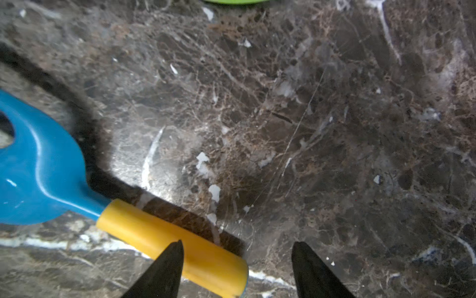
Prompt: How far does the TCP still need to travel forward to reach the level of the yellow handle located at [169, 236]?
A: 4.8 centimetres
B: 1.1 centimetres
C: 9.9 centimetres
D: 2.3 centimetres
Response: B

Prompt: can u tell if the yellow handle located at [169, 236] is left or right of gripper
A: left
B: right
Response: A

